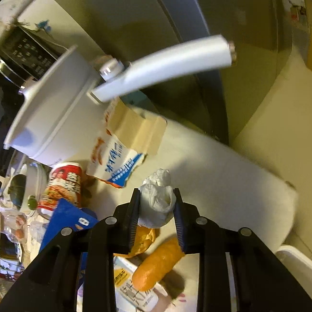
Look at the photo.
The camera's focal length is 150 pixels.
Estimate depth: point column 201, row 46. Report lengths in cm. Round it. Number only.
13

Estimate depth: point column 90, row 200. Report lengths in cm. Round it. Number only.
25

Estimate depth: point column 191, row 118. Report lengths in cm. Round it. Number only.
48

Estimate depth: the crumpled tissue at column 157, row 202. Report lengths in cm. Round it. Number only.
11

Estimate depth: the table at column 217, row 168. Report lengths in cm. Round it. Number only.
17

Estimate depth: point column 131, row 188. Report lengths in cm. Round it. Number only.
22

